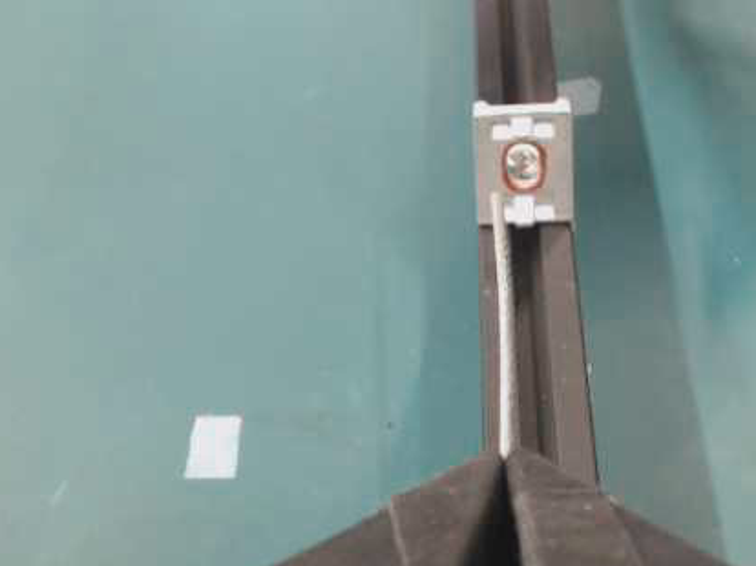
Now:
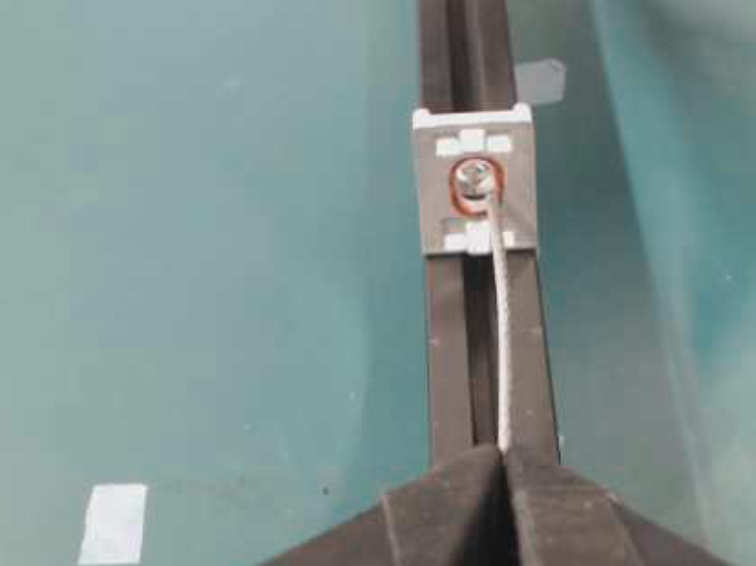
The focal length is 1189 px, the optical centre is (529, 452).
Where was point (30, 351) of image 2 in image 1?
[143, 309]
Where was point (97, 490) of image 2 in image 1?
[199, 420]
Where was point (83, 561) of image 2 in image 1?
[188, 475]
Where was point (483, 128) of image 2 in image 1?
[530, 117]
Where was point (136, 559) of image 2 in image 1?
[233, 475]
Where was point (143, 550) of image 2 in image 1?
[239, 468]
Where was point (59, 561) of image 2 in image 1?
[168, 474]
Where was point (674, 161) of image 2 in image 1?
[695, 162]
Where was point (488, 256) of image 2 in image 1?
[532, 228]
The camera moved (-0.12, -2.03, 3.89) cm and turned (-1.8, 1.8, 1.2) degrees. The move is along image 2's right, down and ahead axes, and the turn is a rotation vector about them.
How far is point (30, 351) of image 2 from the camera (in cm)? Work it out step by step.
Match in image 1: (143, 309)
Lens distortion: small
Without the rotation = (143, 309) rotated by (1.8, -1.8, -1.2) degrees = (96, 278)
Shift in y = 278 - 351 = -73 px
Pixels from centre = 278 - 452 = -174 px
Depth = (focal length × move down - pixels from centre × move ahead) / shift = (1189 × (-2.03) - (-174) × 3.89) / (-73) = (-2413.67 - (-676.86)) / (-73) = -1736.81 / (-73) = 23.8 cm
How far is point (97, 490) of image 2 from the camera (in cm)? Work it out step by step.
Match in image 1: (199, 420)
Lens distortion: small
Without the rotation = (199, 420) rotated by (1.8, -1.8, -1.2) degrees = (157, 389)
Shift in y = 389 - 490 = -101 px
Pixels from centre = 389 - 452 = -63 px
Depth = (focal length × move down - pixels from centre × move ahead) / shift = (1189 × (-2.03) - (-63) × 3.89) / (-101) = (-2413.67 - (-245.07)) / (-101) = -2168.6 / (-101) = 21.5 cm
